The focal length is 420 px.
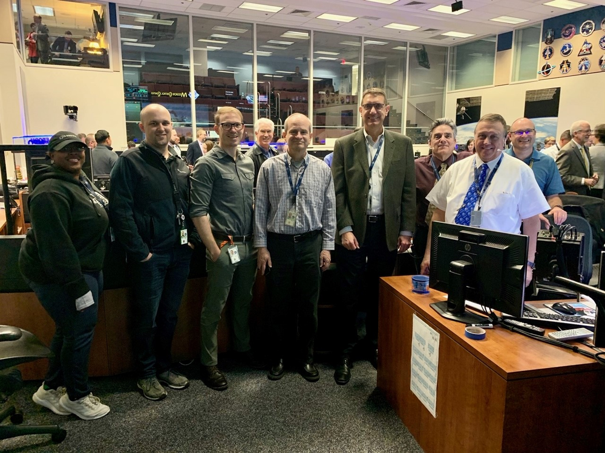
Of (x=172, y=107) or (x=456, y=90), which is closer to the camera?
(x=172, y=107)

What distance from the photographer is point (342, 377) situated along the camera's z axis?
255 centimetres

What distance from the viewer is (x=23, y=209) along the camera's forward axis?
12.3 ft

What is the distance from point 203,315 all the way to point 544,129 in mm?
9857

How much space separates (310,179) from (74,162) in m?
1.22

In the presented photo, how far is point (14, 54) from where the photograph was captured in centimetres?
666

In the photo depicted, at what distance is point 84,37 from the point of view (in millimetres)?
8312

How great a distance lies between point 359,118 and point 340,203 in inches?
356

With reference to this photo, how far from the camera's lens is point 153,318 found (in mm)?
2371

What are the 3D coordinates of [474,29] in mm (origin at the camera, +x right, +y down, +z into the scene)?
(4160, -4791, 10258)

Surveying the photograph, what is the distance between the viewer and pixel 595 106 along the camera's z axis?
8719mm

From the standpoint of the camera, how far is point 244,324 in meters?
2.71

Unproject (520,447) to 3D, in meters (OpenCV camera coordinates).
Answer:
(0.72, 0.73, 1.39)

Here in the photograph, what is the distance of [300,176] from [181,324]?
4.09ft

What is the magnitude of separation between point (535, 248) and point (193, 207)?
1.76 m

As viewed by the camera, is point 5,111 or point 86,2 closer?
point 5,111

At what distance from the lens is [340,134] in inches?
442

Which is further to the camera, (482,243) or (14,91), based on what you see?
(14,91)

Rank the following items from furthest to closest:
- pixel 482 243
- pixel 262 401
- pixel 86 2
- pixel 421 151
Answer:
pixel 421 151 > pixel 86 2 > pixel 262 401 > pixel 482 243

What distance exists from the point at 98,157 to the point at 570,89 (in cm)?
942

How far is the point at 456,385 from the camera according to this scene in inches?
63.2

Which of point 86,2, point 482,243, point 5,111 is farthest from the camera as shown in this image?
point 86,2

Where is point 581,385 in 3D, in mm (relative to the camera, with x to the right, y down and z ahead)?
(921, 525, 1397)
